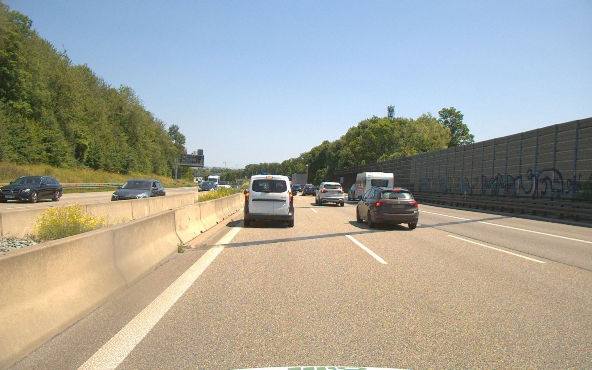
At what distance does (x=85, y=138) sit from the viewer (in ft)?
246

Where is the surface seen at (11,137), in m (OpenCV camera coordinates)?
(-30.93, -4.53, 53.20)

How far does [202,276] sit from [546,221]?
20.2 metres

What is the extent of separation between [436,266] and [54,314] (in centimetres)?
685

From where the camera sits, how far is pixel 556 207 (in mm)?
25100

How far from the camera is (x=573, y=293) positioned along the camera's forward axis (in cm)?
728

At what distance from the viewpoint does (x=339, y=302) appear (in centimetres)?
640

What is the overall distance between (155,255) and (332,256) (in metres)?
3.62

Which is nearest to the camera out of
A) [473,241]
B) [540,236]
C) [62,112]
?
[473,241]

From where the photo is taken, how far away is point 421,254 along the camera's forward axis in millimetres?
11129

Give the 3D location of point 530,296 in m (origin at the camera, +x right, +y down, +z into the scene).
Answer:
(3.22, 1.53, 6.97)

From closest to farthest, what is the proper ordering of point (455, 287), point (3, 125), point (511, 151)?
point (455, 287), point (511, 151), point (3, 125)

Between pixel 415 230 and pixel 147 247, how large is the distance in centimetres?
1129

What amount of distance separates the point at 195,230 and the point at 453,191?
35.1m

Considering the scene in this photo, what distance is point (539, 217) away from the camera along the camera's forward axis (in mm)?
25709

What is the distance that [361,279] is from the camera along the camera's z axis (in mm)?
8116

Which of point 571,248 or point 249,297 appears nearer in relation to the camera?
point 249,297

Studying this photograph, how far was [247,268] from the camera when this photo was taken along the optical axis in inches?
357

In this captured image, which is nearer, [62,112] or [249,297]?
[249,297]

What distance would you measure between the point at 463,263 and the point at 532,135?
23981mm

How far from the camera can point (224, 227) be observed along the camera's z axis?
17.0 meters

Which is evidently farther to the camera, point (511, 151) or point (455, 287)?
point (511, 151)

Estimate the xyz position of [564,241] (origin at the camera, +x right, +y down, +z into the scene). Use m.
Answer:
(7.73, 1.66, 14.61)
